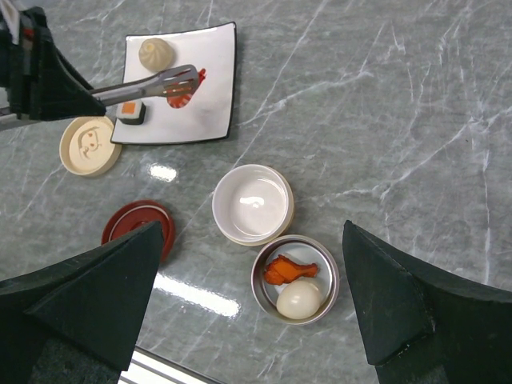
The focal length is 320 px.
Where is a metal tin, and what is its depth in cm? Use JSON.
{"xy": [258, 280], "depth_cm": 44.0}
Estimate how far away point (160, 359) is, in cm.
47.3
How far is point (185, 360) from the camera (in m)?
0.466
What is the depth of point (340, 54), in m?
0.513
